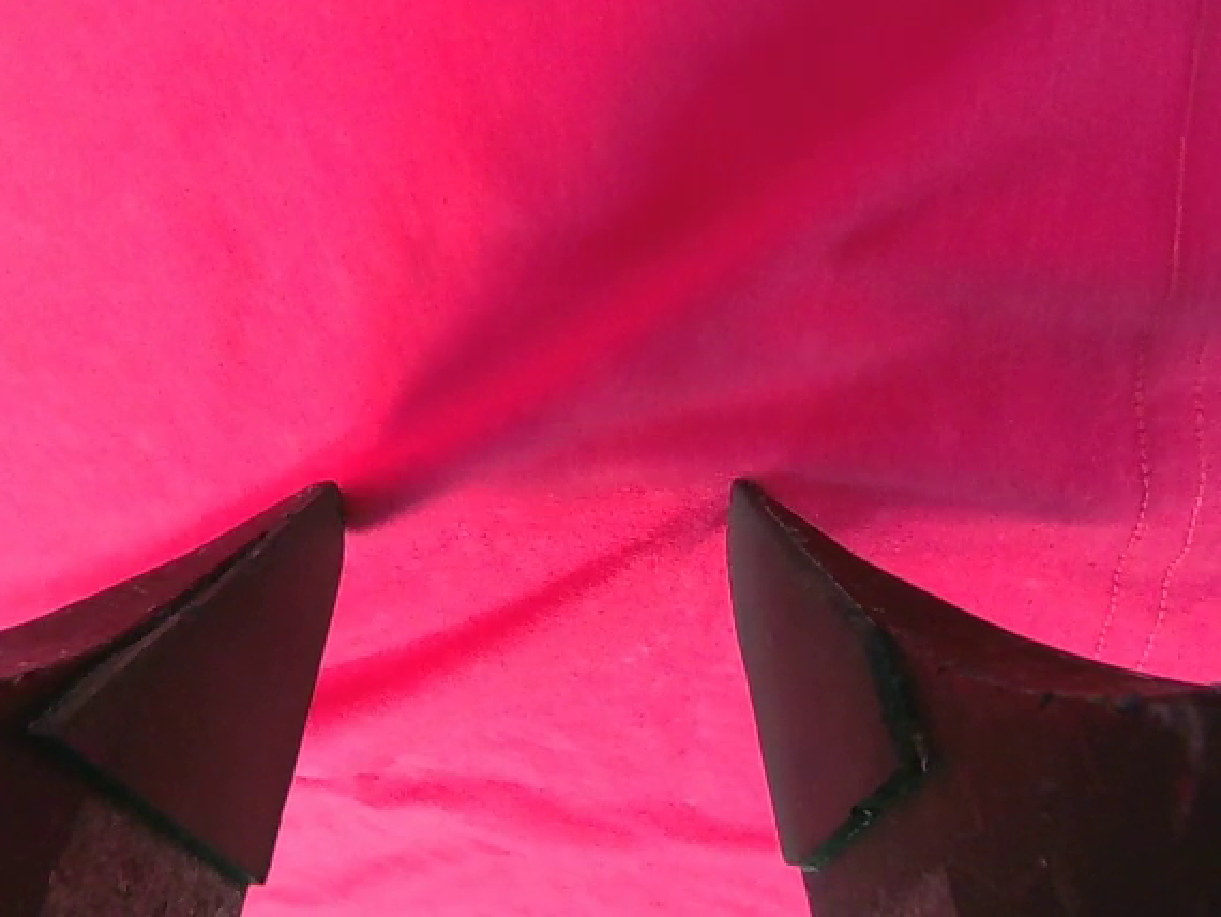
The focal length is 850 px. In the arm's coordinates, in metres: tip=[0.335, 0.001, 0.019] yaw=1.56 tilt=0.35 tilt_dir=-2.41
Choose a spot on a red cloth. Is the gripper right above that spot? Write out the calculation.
Red cloth: at (523, 215)
Where the gripper would land: (540, 480)
Error right in the image ≈ -0.002 m
Error up in the image ≈ 0.051 m
Image right, in the arm's axes = (cos(yaw), sin(yaw)) = (cos(1.56), sin(1.56)) = (0.011, 1.000)
Image up, in the arm's axes = (-sin(yaw), cos(yaw)) = (-1.000, 0.011)
Move = error right × image right + error up × image up = -0.002 × (0.011, 1.000) + 0.051 × (-1.000, 0.011) = (-0.051, -0.001) m
Target = tip + move = (0.335, 0.001) + (-0.051, -0.001) = (0.284, 0.000) m
Distance to move = √((-0.051)² + (-0.001)²) = 0.051 m
Lined up (within 0.02 m)? 0.051 ≥ 0.02, so no
